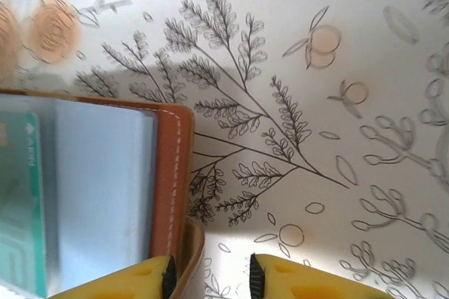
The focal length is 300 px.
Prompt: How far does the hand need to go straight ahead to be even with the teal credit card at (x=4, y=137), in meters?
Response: About 0.054 meters.

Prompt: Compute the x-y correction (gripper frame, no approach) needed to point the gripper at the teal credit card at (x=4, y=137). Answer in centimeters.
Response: Shift 9.4 centimeters to the left and 2.4 centimeters up.

